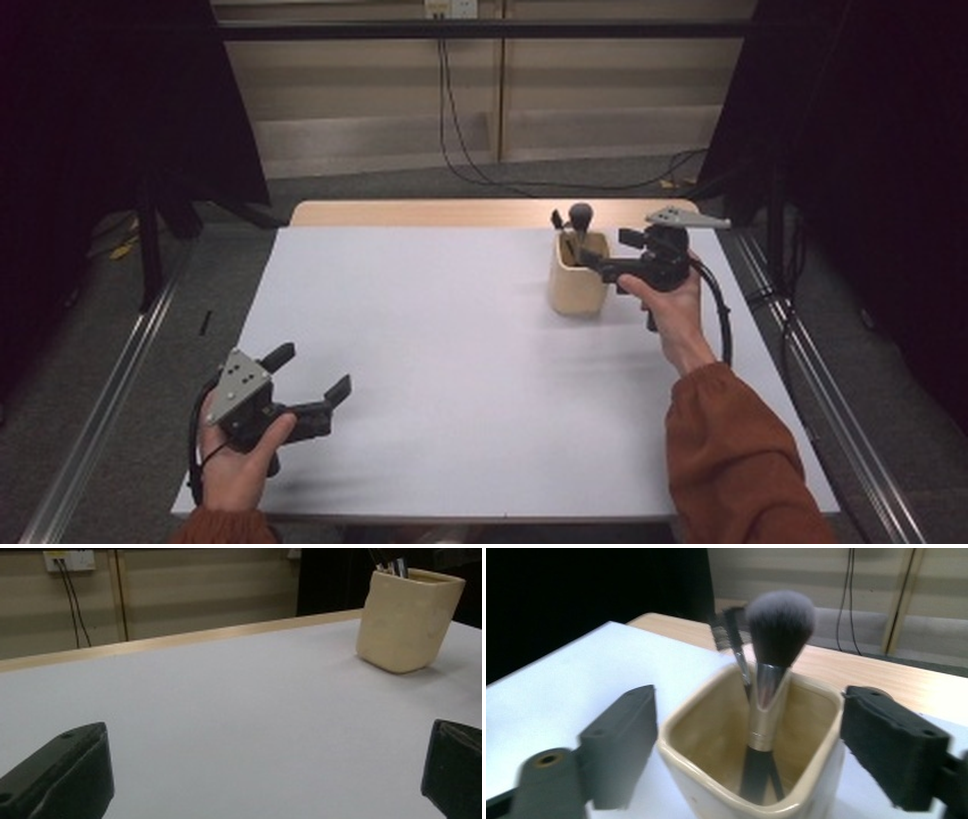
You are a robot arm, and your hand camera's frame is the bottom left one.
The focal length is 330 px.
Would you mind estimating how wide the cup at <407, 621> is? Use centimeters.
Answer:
9.7 cm
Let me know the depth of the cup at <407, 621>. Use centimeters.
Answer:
37.0 cm
